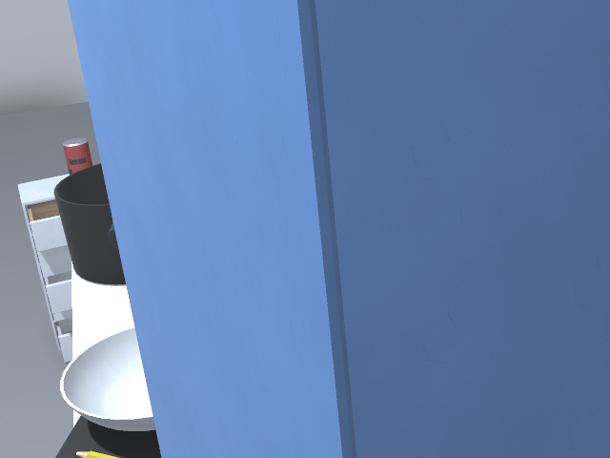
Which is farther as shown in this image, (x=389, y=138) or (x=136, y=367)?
(x=136, y=367)

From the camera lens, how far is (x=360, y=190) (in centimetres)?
23.7

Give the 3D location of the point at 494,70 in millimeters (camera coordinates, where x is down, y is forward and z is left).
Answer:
(-47, 245, -56)

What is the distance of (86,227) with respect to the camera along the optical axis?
42.74 inches

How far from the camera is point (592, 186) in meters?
0.278

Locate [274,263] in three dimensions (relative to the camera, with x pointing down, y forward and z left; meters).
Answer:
(0.012, 0.282, 0.010)

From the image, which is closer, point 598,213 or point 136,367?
point 598,213

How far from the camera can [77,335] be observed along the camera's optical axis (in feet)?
3.278

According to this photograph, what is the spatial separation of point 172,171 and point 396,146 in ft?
0.533

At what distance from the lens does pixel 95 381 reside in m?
0.860

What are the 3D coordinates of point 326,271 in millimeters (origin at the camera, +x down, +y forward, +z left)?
(13, 245, -6)

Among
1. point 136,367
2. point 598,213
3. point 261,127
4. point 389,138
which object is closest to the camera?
point 389,138

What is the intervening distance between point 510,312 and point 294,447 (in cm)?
9.9

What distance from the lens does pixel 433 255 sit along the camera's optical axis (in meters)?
0.257

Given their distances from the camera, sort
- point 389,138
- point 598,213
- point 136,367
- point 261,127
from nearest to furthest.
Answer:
point 389,138 < point 261,127 < point 598,213 < point 136,367

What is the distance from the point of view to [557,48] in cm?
25.3

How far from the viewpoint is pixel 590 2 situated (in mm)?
253

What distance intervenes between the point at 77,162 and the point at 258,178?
205.9 centimetres

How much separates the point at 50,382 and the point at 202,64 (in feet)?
6.831

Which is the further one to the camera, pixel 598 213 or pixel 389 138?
pixel 598 213

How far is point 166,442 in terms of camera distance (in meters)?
0.587

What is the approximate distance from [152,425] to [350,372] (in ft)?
1.783

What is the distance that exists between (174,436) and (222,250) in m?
0.255
